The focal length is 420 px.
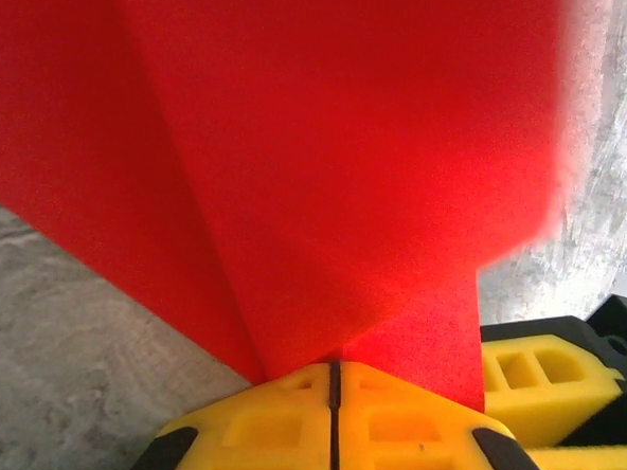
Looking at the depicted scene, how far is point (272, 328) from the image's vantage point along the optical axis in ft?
0.248

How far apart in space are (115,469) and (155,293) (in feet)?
0.093

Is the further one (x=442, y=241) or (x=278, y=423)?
(x=442, y=241)

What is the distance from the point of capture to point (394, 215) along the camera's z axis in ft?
0.279

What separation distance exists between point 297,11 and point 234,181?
26 millimetres

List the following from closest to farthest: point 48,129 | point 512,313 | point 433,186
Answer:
point 48,129 < point 433,186 < point 512,313

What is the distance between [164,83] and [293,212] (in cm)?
2.8

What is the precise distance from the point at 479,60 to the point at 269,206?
0.208ft

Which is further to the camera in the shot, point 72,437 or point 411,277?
point 411,277

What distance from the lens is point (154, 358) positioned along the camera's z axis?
0.061m

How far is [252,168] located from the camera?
62 millimetres

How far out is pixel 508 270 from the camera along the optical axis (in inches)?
6.94

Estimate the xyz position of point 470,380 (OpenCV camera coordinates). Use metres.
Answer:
(0.038, 0.035, 0.098)

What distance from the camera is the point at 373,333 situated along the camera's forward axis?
9.2cm

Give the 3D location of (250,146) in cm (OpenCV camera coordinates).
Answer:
(-0.9, -1.3, 6.1)

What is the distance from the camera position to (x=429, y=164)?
3.47 inches

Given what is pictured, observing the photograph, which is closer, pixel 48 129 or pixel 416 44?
pixel 48 129

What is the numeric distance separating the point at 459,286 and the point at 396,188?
0.031 m

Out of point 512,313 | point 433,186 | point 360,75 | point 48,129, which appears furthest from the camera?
point 512,313

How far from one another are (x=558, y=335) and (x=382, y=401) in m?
0.074

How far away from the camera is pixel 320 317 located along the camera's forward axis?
0.266 ft

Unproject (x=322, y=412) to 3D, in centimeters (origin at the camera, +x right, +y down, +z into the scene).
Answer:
(0.2, 2.9, 6.9)

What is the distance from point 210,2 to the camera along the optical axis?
0.166 ft
